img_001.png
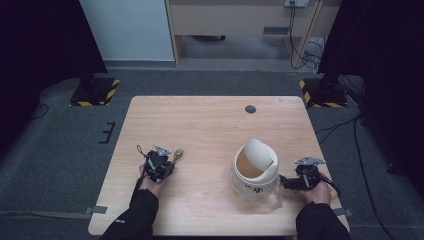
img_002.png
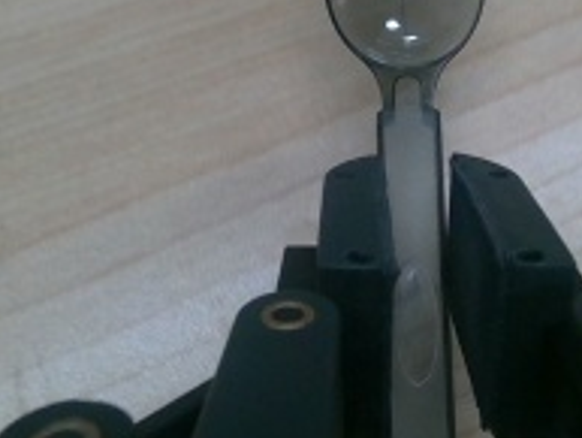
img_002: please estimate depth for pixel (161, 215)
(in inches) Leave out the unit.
5.1
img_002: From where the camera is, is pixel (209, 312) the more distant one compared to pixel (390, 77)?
Yes
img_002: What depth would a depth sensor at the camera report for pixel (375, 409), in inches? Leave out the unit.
3.2
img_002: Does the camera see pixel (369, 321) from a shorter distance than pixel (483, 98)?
Yes
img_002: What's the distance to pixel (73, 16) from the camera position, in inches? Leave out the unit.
5.6
